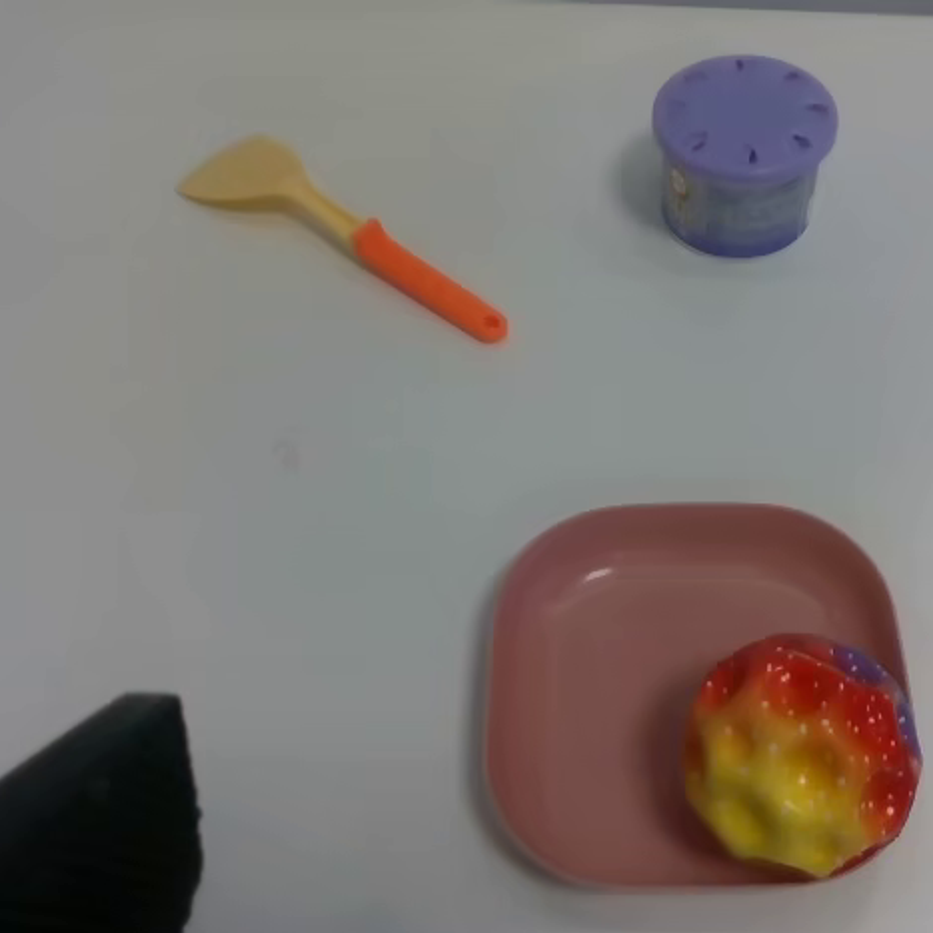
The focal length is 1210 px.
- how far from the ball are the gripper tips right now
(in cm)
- about 21.1 centimeters
